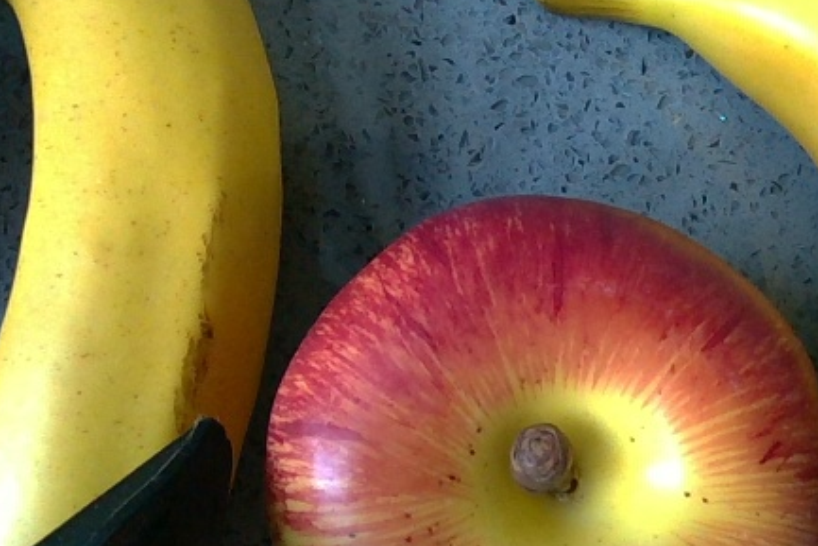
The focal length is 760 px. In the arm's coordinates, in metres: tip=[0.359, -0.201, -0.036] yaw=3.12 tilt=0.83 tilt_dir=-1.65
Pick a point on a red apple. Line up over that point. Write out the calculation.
Red apple: at (552, 460)
Spot straight below the gripper: (525, 445)
Offset right in the image ≈ 0.000 m
Offset up in the image ≈ -0.004 m
Image right, in the arm's axes = (cos(yaw), sin(yaw)) = (cos(3.12), sin(3.12)) = (-1.000, 0.022)
Image up, in the arm's axes = (-sin(yaw), cos(yaw)) = (-0.022, -1.000)
Move = offset right * image right + offset up * image up = 0.000 * (-1.000, 0.022) + (-0.004) * (-0.022, -1.000) = (0.000, 0.004) m
New position = tip + move = (0.359, -0.201) + (0.000, 0.004) = (0.359, -0.197) m
Length of the move = sqrt(0.000^2 + 0.004^2) = 0.004 m
Lined up already (within 0.02 m)? 0.004 < 0.02, so yes
